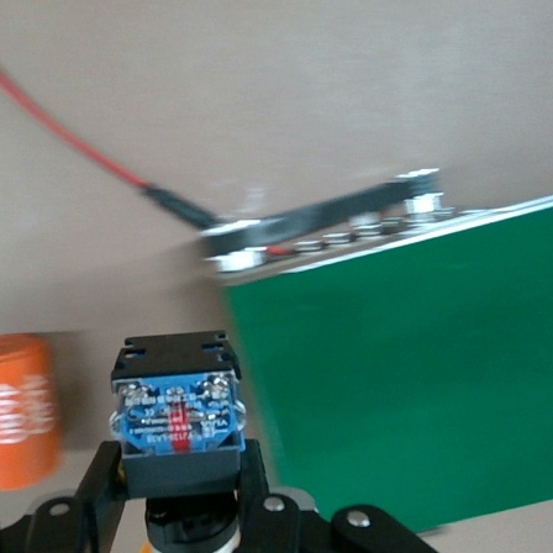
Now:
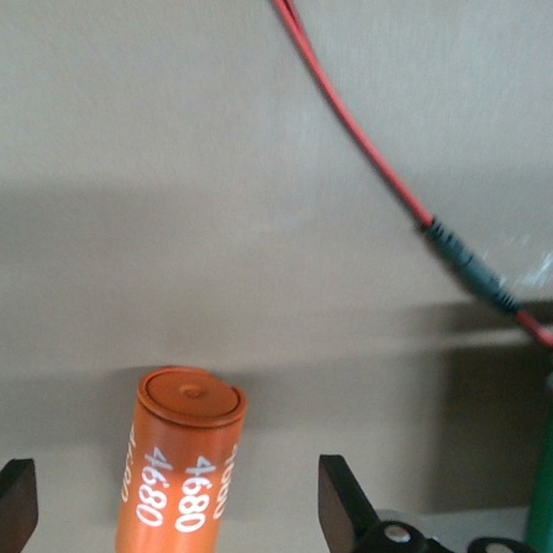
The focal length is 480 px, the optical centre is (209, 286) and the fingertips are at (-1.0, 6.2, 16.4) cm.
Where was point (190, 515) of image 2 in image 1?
[9, 430]
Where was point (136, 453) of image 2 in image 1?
out of view
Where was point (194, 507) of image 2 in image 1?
[11, 424]
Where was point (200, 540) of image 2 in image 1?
[26, 449]
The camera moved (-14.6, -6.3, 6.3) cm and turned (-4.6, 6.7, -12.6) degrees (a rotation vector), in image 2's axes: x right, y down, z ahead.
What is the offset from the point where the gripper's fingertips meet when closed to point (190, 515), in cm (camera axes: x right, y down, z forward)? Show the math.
Same point in image 1: (9, 430)
Lens distortion: small
Without the rotation = (9, 430) rotated by (4.6, -6.7, 12.6) degrees = (-80, 342)
Shift in x = -80 - 190 = -270 px
Pixels from centre = -80 - 209 = -289 px
Depth = (focal length · move right - pixels from centre · move ahead) / shift = (480 · (-14.6) - (-289) · 6.3) / (-270) = (-7008 - (-1820.7)) / (-270) = -5187.3 / (-270) = 19.2 cm
Right of the camera = (x - centre x) · depth / focal length = (190 - 209) · 19.2 / 480 = -0.8 cm
Down from the camera = (y - centre y) · depth / focal length = (515 - 286) · 19.2 / 480 = 9.2 cm
Offset = (right, down, depth) - fingertips = (-0.8, 9.2, 19.2) - (-1.0, 6.2, 16.4) = (0.2, 3.0, 2.8) cm
Would the fingertips close on that exact spot? no
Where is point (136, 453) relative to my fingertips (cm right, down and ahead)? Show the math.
Same point in image 1: out of view, so can't triangulate
Depth by eye ≈ 19.1 cm
Right of the camera = (x - centre x) · depth / focal length = (136 - 209) · 19.1 / 480 = -2.9 cm
Down from the camera = (y - centre y) · depth / focal length = (453 - 286) · 19.1 / 480 = 6.6 cm
Offset = (right, down, depth) - fingertips = (-2.9, 6.6, 19.1) - (-1.0, 6.2, 16.4) = (-1.9, 0.4, 2.7) cm
Would the fingertips close on that exact spot? no
